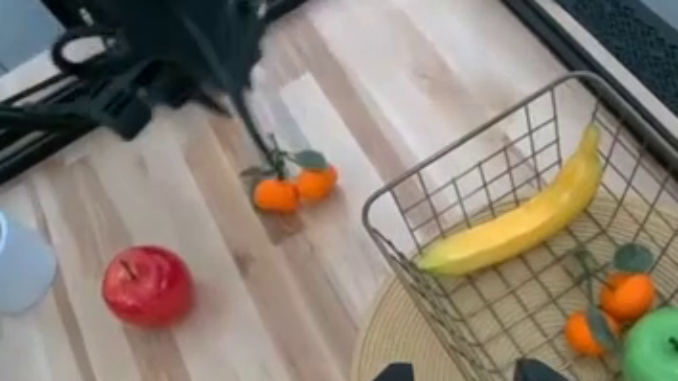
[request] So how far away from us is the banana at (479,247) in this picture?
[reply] Looks like 54.8 cm.
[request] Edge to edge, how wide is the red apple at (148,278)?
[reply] I'd estimate 8.2 cm.
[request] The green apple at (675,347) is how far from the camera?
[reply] Depth: 45.0 cm.
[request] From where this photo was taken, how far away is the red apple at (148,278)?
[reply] It's about 58.0 cm away.
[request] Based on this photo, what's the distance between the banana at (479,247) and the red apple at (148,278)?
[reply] Around 31.0 cm, point to point.
